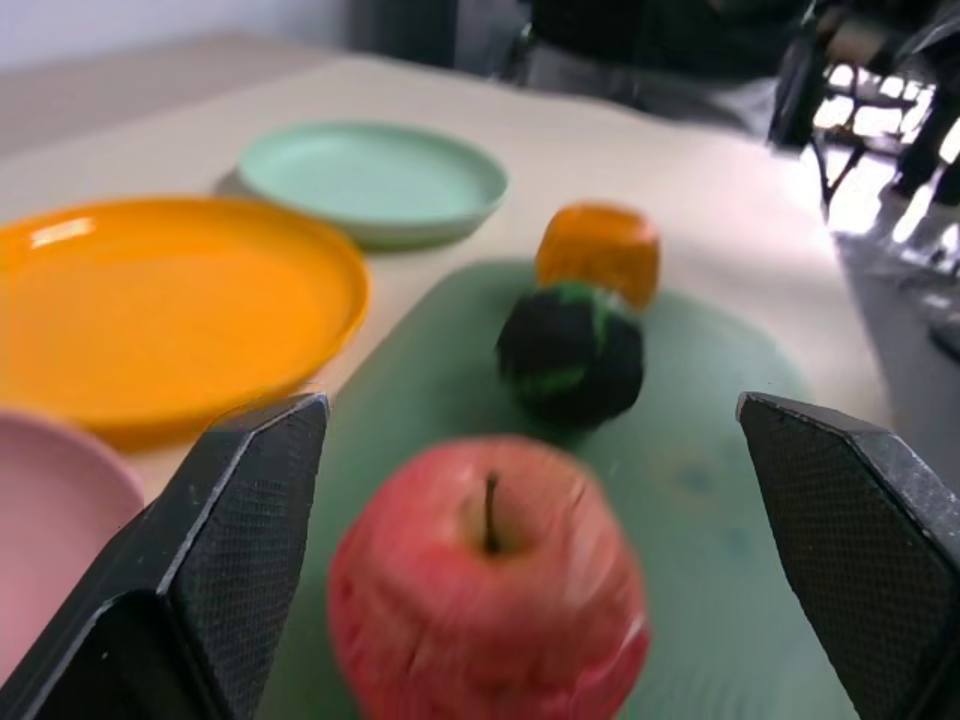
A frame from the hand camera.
If the dark green-and-black ball and the apple swapped places, would the dark green-and-black ball look smaller to the camera afterward?

no

Does `assert z(the dark green-and-black ball) <= z(the apple)` pass, with z the distance along the camera's optical axis?

no

After a quarter turn clockwise of the image, which of the dark green-and-black ball or the apple lies closer to the right edge?

the dark green-and-black ball

A caption banner slides in from one edge of the photo. From which edge, top or bottom, must it come to cover the dark green-and-black ball before the apple?

top

